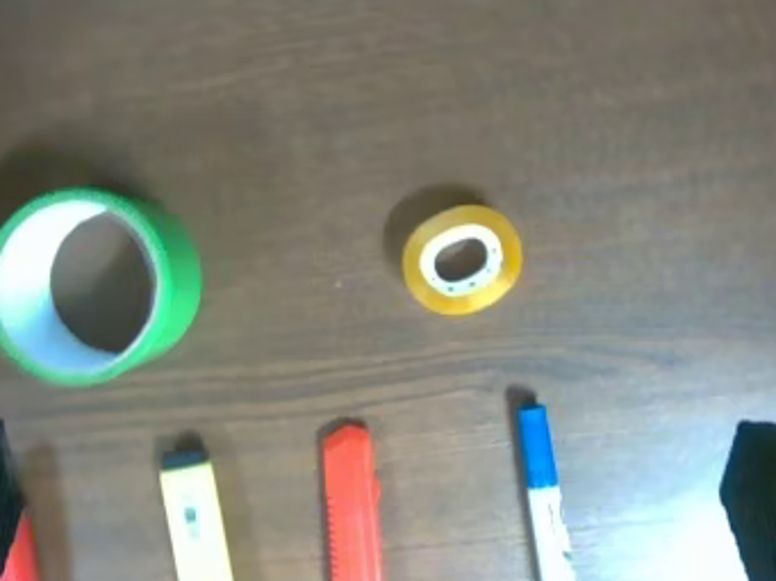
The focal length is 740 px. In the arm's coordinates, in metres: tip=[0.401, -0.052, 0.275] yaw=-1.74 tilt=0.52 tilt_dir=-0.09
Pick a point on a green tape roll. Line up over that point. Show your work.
Green tape roll: at (35, 338)
Where the gripper would land: (400, 302)
Gap right in the image ≈ -0.175 m
Gap up in the image ≈ -0.018 m
Image right, in the arm's axes = (cos(yaw), sin(yaw)) = (cos(-1.74), sin(-1.74)) = (-0.168, -0.986)
Image up, in the arm's axes = (-sin(yaw), cos(yaw)) = (0.986, -0.168)
Move = gap right × image right + gap up × image up = -0.175 × (-0.168, -0.986) + (-0.018) × (0.986, -0.168) = (0.012, 0.176) m
Goal = tip + move = (0.401, -0.052) + (0.012, 0.176) = (0.413, 0.124) m
Distance to move = √(0.012² + 0.176²) = 0.176 m
Lined up already (within 0.02 m)? 0.176 ≥ 0.02, so no
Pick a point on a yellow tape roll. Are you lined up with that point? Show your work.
Yellow tape roll: at (456, 297)
Where the gripper would land: (400, 302)
Gap right in the image ≈ 0.028 m
Gap up in the image ≈ 0.005 m
Image right, in the arm's axes = (cos(yaw), sin(yaw)) = (cos(-1.74), sin(-1.74)) = (-0.168, -0.986)
Image up, in the arm's axes = (-sin(yaw), cos(yaw)) = (0.986, -0.168)
Move = gap right × image right + gap up × image up = 0.028 × (-0.168, -0.986) + 0.005 × (0.986, -0.168) = (0.000, -0.028) m
Goal = tip + move = (0.401, -0.052) + (0.000, -0.028) = (0.401, -0.080) m
Distance to move = √(0.000² + (-0.028)²) = 0.028 m
Lined up (within 0.02 m)? 0.028 ≥ 0.02, so no
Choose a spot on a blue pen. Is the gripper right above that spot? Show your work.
Blue pen: at (542, 479)
Where the gripper would land: (400, 302)
Gap right in the image ≈ 0.070 m
Gap up in the image ≈ -0.082 m
Image right, in the arm's axes = (cos(yaw), sin(yaw)) = (cos(-1.74), sin(-1.74)) = (-0.168, -0.986)
Image up, in the arm's axes = (-sin(yaw), cos(yaw)) = (0.986, -0.168)
Move = gap right × image right + gap up × image up = 0.070 × (-0.168, -0.986) + (-0.082) × (0.986, -0.168) = (-0.093, -0.055) m
Goal = tip + move = (0.401, -0.052) + (-0.093, -0.055) = (0.308, -0.107) m
Distance to move = √((-0.093)² + (-0.055)²) = 0.108 m
Lined up (within 0.02 m)? 0.108 ≥ 0.02, so no
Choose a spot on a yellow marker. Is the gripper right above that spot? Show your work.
Yellow marker: at (187, 479)
Where the gripper would land: (400, 302)
Gap right in the image ≈ -0.104 m
Gap up in the image ≈ -0.087 m
Image right, in the arm's axes = (cos(yaw), sin(yaw)) = (cos(-1.74), sin(-1.74)) = (-0.168, -0.986)
Image up, in the arm's axes = (-sin(yaw), cos(yaw)) = (0.986, -0.168)
Move = gap right × image right + gap up × image up = -0.104 × (-0.168, -0.986) + (-0.087) × (0.986, -0.168) = (-0.068, 0.117) m
Goal = tip + move = (0.401, -0.052) + (-0.068, 0.117) = (0.333, 0.065) m
Distance to move = √((-0.068)² + 0.117²) = 0.135 m
Lined up (within 0.02 m)? 0.135 ≥ 0.02, so no
